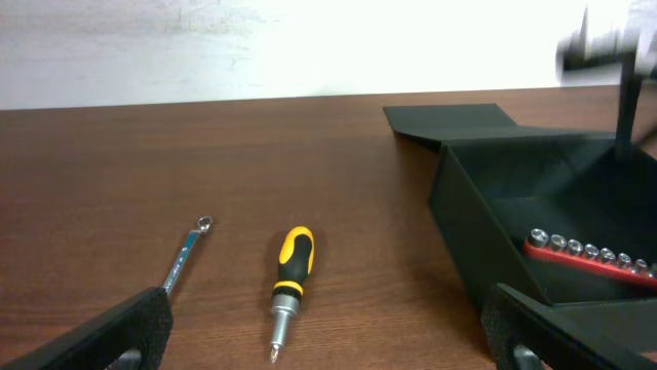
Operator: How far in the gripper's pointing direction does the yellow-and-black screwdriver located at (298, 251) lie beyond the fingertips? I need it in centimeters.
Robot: Roughly 17 cm ahead of the tips.
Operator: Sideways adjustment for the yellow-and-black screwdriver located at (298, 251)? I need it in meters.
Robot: Close to 0.03 m left.
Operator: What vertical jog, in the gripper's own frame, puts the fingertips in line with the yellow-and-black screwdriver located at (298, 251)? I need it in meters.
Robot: Shift 0.11 m down.
